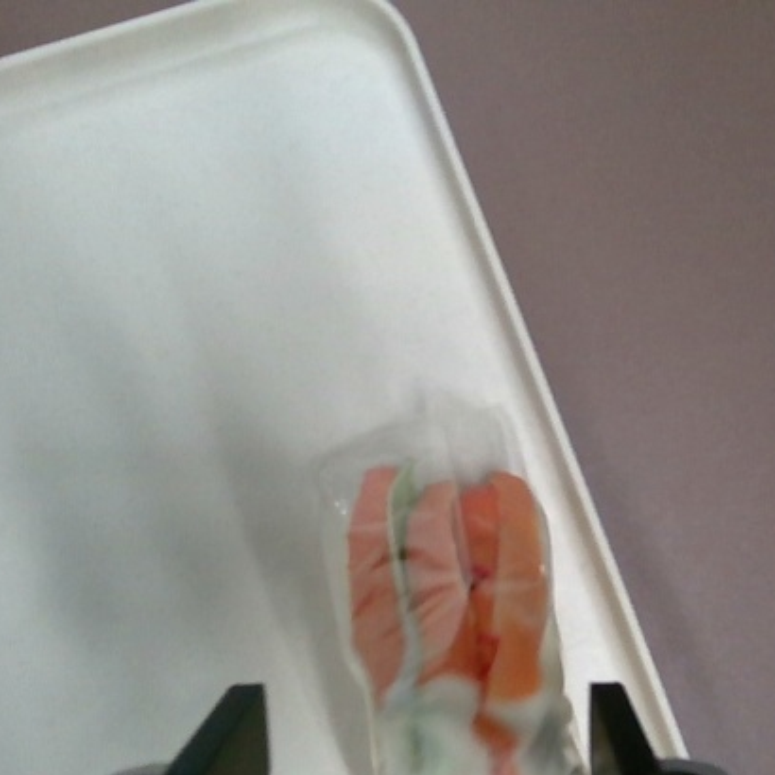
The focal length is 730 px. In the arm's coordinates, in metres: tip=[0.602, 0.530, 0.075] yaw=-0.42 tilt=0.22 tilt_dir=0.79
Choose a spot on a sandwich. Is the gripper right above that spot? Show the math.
Sandwich: at (448, 622)
Where the gripper would land: (432, 671)
Gap right in the image ≈ 0.005 m
Gap up in the image ≈ 0.013 m
Image right, in the arm's axes = (cos(yaw), sin(yaw)) = (cos(-0.42), sin(-0.42)) = (0.913, -0.408)
Image up, in the arm's axes = (-sin(yaw), cos(yaw)) = (0.408, 0.913)
Move = gap right × image right + gap up × image up = 0.005 × (0.913, -0.408) + 0.013 × (0.408, 0.913) = (0.010, 0.010) m
New position = tip + move = (0.602, 0.530) + (0.010, 0.010) = (0.612, 0.540) m
Distance to move = √(0.010² + 0.010²) = 0.014 m
Lined up (within 0.02 m)? 0.014 < 0.02, so yes
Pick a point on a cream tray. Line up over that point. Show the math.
Cream tray: at (110, 380)
Where the gripper would land: (432, 671)
Gap right in the image ≈ -0.101 m
Gap up in the image ≈ 0.084 m
Image right, in the arm's axes = (cos(yaw), sin(yaw)) = (cos(-0.42), sin(-0.42)) = (0.913, -0.408)
Image up, in the arm's axes = (-sin(yaw), cos(yaw)) = (0.408, 0.913)
Move = gap right × image right + gap up × image up = -0.101 × (0.913, -0.408) + 0.084 × (0.408, 0.913) = (-0.058, 0.118) m
New position = tip + move = (0.602, 0.530) + (-0.058, 0.118) = (0.544, 0.648) m
Distance to move = √((-0.058)² + 0.118²) = 0.131 m
Lined up already (within 0.02 m)? 0.131 ≥ 0.02, so no
